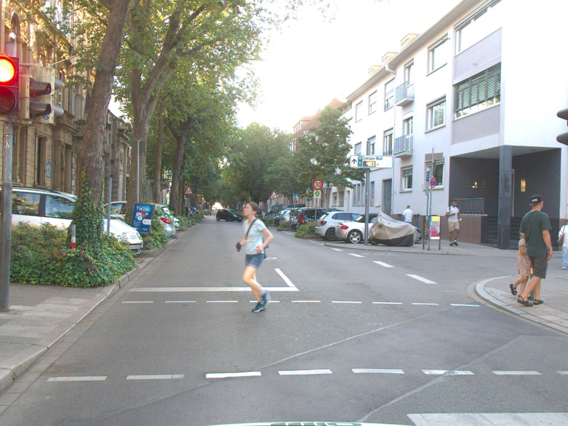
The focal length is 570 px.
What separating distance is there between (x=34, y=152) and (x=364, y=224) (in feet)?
50.8

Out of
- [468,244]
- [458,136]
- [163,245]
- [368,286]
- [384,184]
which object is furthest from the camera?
[384,184]

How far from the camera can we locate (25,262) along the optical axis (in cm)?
1006

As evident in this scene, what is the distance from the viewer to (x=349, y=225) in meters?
25.9

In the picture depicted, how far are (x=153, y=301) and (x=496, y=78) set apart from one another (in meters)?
20.2

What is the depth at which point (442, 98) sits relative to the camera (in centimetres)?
2997

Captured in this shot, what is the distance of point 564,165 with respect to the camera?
2349 cm

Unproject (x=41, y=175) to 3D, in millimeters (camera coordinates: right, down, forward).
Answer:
(-11889, -1764, 28151)

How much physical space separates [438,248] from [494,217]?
558cm

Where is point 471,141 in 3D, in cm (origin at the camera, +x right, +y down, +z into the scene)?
(862, -312, 2634)

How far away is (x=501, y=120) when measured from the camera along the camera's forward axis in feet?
77.7

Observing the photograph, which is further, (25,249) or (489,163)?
(489,163)

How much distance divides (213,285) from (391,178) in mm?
29414

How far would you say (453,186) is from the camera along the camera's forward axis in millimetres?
28612

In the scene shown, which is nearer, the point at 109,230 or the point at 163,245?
the point at 109,230

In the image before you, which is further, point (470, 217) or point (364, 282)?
point (470, 217)

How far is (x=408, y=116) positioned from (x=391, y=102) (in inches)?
164

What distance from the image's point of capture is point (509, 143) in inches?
916

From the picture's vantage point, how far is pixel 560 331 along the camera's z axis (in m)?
7.70

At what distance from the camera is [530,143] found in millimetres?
23338

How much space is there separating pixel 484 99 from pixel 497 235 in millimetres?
5759

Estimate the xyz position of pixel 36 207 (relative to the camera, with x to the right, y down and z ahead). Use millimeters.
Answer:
(-5972, -125, 13857)

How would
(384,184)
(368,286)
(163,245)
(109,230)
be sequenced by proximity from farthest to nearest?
(384,184), (163,245), (109,230), (368,286)
